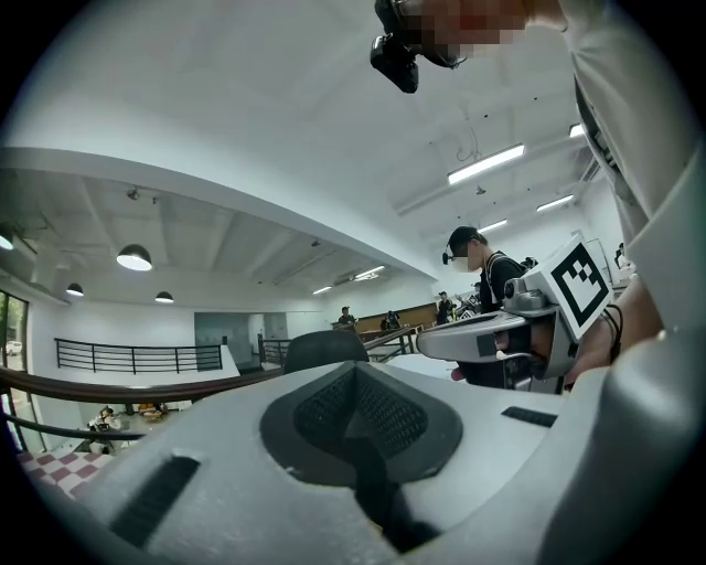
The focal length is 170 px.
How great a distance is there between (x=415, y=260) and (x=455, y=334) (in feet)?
12.360

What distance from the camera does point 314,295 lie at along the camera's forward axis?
24.896 feet

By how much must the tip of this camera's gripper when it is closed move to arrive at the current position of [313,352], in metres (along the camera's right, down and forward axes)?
(-0.172, 0.242, 0.539)

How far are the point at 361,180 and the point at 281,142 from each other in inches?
58.05

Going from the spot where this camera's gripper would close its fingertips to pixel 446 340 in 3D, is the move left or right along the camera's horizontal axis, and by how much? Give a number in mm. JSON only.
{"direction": "right", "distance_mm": 83}

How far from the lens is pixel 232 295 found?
5.218 m

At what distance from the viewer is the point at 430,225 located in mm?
4410

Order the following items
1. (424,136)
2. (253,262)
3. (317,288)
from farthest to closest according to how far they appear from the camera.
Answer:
1. (317,288)
2. (253,262)
3. (424,136)

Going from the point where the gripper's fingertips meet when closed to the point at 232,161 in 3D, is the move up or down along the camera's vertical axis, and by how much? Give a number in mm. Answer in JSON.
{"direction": "up", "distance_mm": 905}

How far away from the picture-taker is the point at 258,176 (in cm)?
104.4

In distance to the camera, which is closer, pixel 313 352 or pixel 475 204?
pixel 313 352

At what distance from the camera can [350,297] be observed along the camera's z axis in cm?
701.3

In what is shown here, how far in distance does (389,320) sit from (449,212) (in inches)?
161.10

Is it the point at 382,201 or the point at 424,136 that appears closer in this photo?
the point at 424,136

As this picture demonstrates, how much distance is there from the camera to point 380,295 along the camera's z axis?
6467mm

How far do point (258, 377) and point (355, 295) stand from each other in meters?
6.155

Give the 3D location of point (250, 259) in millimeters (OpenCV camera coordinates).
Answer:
(-3106, -644, 4583)

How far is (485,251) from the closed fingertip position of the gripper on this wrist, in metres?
1.088

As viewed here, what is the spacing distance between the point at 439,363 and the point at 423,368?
15.9 cm

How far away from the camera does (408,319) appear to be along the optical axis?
591.8 centimetres

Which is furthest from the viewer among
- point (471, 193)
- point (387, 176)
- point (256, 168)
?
point (471, 193)

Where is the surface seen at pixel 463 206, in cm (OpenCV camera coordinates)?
(285.9, -193.1, 367.6)

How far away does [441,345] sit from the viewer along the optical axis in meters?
0.148

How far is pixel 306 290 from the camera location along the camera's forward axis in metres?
7.220

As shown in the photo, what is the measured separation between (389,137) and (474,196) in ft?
9.122

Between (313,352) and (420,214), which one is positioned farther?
(420,214)

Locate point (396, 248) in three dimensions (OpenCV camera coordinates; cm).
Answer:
(75.3, -56.8, 285.3)
